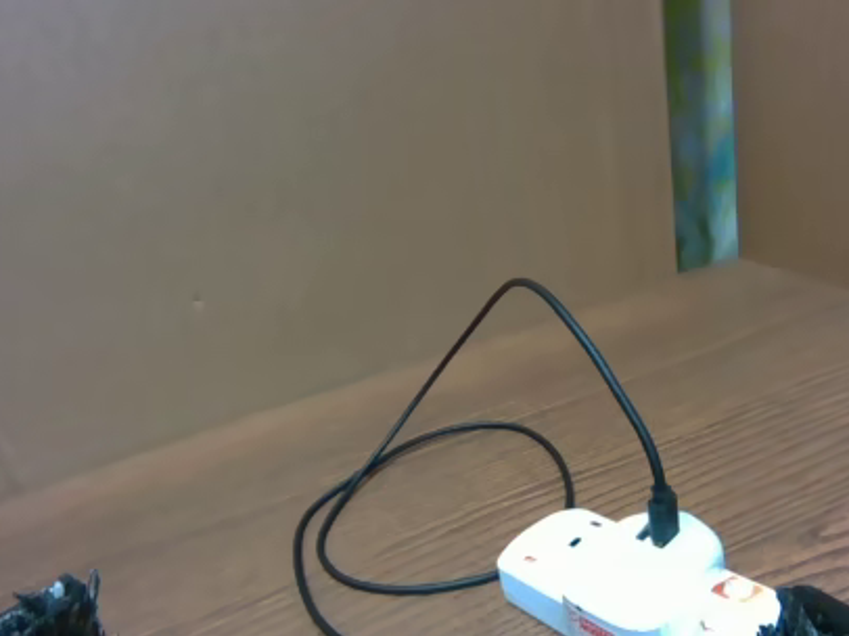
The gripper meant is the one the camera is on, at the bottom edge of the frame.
### Along the approach direction, how far must the gripper still advance to reach the socket at (x=620, y=597) (cm)? Return JSON.
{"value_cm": 13.6}

### Lateral shift needed to align the end effector with the socket at (x=620, y=597) (cm)? Return JSON. Count right as positive.
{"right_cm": 6.8}

